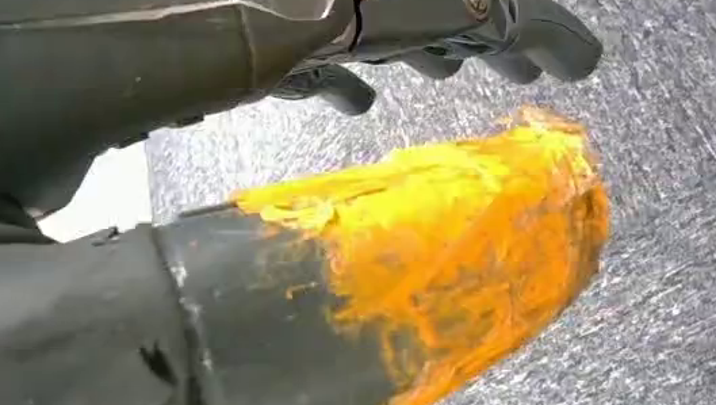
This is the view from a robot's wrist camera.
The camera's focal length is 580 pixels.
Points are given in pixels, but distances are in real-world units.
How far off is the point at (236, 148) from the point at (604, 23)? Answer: 798 mm
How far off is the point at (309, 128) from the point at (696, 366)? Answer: 726 mm
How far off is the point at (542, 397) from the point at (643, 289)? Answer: 174 mm
